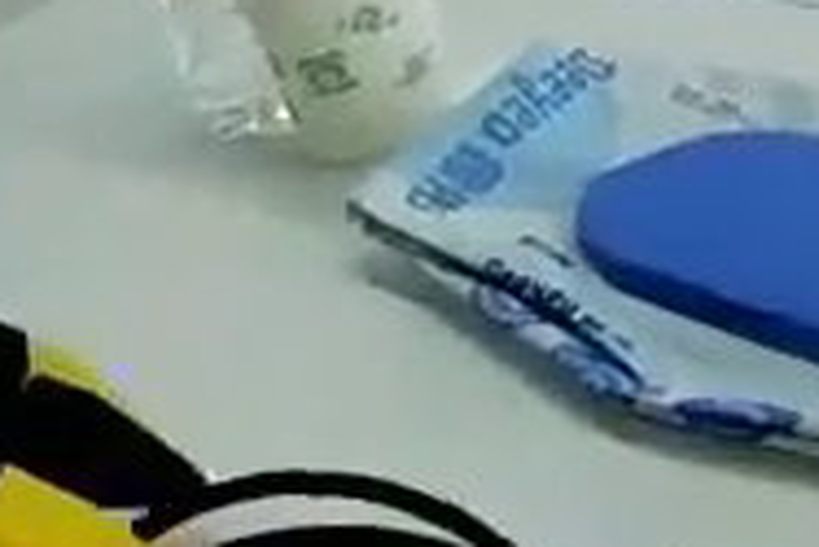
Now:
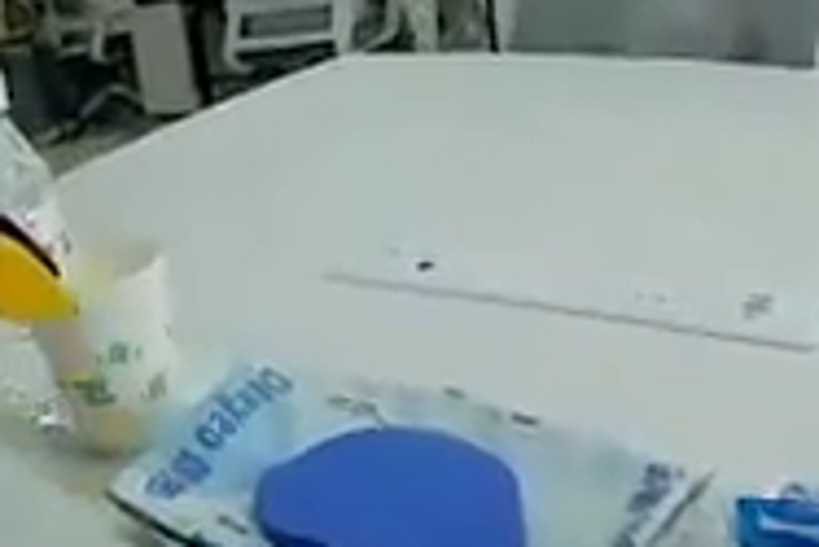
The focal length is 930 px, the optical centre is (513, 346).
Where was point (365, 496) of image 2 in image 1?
[751, 220]
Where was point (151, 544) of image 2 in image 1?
[420, 284]
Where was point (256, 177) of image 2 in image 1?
out of view
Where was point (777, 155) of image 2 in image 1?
out of view
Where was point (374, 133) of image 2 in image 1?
out of view
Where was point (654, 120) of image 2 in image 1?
out of view
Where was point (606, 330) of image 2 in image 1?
out of view
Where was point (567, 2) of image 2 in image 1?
out of view
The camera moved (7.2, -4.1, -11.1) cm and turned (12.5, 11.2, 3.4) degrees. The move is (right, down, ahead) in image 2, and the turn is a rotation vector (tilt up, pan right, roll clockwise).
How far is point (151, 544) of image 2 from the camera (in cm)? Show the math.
In image 1: (420, 284)
Lens distortion: too large to triangulate
Depth by eye ~ 35.5 cm
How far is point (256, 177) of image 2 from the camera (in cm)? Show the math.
In image 1: out of view, so can't triangulate
Depth by eye ~ 76.6 cm
